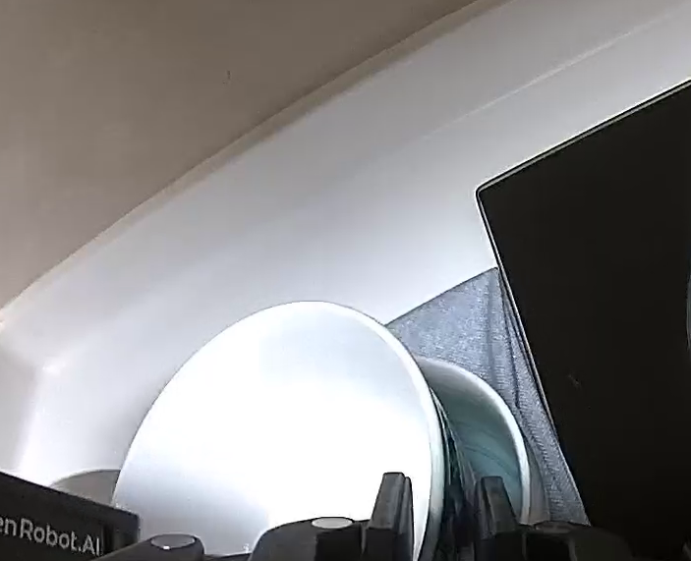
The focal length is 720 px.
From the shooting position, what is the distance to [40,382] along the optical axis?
20.00 inches

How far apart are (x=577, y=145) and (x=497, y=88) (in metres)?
0.08

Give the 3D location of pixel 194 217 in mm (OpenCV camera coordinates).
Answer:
(-95, -39, 448)

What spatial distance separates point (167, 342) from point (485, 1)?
0.27m

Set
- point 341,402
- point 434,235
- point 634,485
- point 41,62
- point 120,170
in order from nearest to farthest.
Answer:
1. point 341,402
2. point 634,485
3. point 434,235
4. point 41,62
5. point 120,170

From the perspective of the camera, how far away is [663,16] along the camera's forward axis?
0.36 metres

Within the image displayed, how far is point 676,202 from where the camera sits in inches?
10.76

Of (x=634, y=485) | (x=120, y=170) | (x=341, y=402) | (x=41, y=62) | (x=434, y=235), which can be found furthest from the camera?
(x=120, y=170)

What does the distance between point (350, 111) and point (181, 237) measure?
13.5 centimetres

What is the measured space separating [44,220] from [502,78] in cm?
30.4

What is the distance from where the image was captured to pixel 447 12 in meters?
0.38

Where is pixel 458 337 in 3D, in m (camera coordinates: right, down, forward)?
(0.045, 0.023, 0.287)

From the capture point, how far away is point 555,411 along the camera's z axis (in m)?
0.24

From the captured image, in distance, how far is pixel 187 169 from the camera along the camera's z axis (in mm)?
442

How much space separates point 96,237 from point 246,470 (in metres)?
0.32

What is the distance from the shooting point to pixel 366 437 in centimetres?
18.0

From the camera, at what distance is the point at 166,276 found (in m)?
0.47

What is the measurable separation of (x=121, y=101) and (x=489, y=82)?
0.701ft

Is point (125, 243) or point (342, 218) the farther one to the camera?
point (125, 243)

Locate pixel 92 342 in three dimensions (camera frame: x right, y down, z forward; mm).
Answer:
(-180, 42, 496)

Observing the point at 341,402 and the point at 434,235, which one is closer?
the point at 341,402

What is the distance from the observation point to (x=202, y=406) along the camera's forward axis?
0.650ft

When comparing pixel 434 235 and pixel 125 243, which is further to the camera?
pixel 125 243
